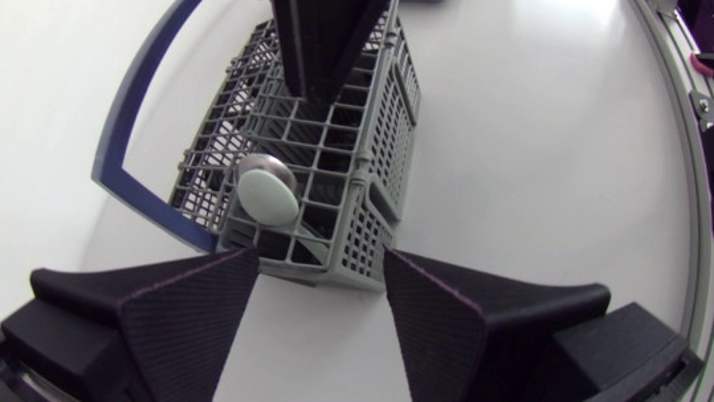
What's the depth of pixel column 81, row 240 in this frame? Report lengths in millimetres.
425
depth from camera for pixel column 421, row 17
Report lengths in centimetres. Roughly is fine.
35
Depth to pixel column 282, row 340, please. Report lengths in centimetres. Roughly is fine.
25
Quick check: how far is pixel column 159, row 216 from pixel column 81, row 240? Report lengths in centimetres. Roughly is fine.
58
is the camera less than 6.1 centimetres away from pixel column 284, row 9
no
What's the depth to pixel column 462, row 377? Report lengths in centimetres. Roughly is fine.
5
